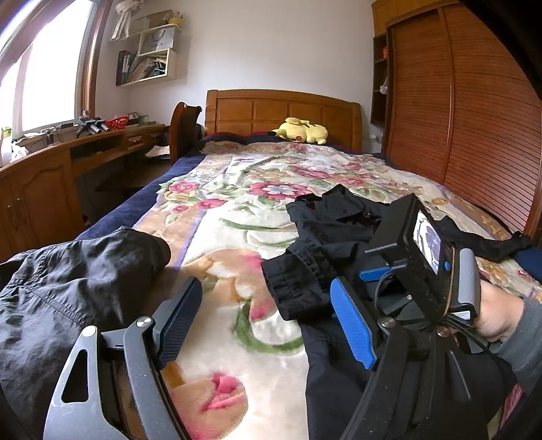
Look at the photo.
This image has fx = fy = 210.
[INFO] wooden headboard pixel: (284, 109)
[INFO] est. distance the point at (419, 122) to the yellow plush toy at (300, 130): 91 cm.
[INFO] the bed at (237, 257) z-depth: 34 cm.
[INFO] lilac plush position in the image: Not visible.
